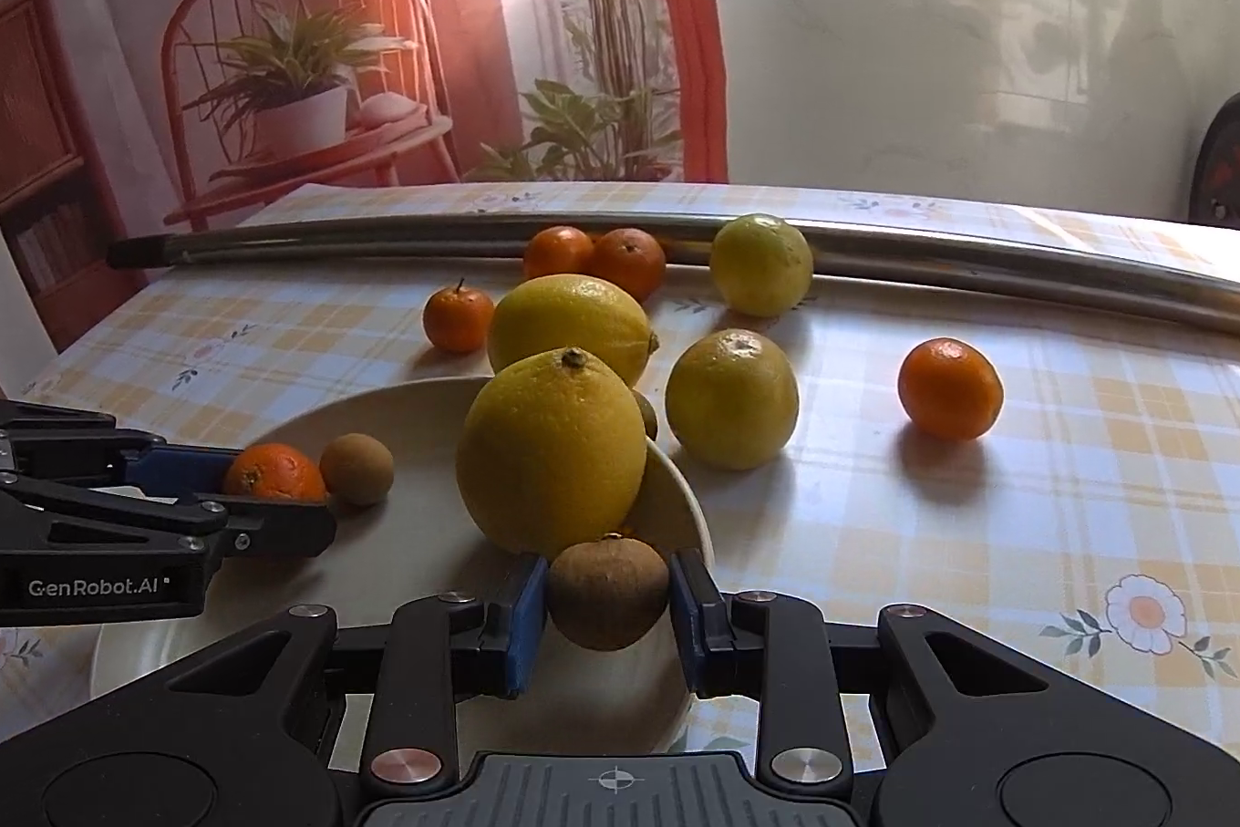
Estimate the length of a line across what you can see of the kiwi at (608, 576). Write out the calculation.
Real size ≈ 2.4 cm
Edge pixels: (608, 533), (608, 651)
Size in pixels = 651 - 533 = 118 px
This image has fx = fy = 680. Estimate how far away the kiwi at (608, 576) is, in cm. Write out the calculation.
Depth = focal length · real size / size in pixels = 680 · 2.4 / 118 = 13.8 cm
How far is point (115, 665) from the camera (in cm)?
16.4
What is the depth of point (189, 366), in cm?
36.6
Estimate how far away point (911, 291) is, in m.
0.318
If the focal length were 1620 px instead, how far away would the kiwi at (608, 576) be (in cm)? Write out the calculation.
Depth = focal length · real size / size in pixels = 1620 · 2.4 / 118 = 32.9 cm
